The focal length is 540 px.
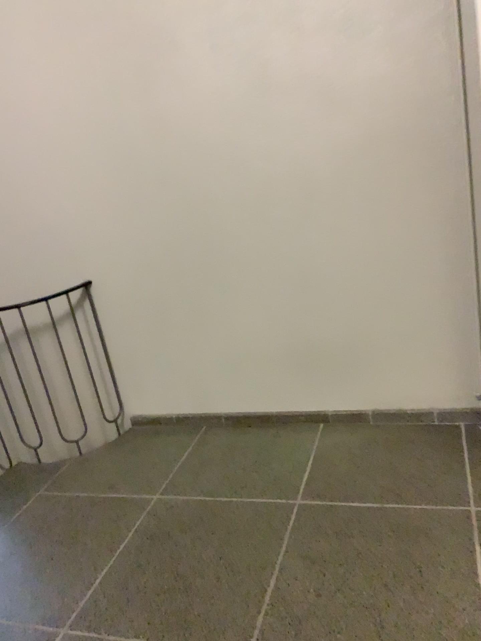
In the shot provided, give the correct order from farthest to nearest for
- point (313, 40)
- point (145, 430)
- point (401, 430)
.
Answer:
1. point (145, 430)
2. point (401, 430)
3. point (313, 40)

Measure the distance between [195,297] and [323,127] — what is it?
107cm

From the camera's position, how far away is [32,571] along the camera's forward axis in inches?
84.6

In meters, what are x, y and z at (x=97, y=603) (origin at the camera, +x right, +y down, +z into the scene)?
(-0.51, 1.04, 1.92)

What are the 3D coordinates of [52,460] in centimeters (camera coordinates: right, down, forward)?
(-113, 89, 324)

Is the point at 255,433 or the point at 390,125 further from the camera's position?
the point at 255,433

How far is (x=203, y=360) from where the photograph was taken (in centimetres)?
295

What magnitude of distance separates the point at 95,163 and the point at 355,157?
131 centimetres

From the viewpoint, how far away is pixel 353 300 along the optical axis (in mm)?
2564

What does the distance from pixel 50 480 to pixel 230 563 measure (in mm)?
1270

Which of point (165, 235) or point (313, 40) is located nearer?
point (313, 40)

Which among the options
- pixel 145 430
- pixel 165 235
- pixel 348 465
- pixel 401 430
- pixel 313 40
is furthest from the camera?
pixel 145 430

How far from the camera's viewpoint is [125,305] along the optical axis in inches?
118

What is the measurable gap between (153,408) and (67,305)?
30.4 inches

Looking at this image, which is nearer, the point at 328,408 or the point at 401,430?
the point at 401,430

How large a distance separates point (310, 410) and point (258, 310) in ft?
1.98

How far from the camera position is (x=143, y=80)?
8.28 feet

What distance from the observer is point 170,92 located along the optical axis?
8.22 feet

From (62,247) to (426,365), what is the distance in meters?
2.02

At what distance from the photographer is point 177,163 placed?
2609 mm

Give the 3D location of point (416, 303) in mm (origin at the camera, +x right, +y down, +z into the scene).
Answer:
(812, -48, 2471)

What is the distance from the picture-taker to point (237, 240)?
2.65 meters

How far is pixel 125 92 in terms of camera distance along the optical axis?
2.57 m
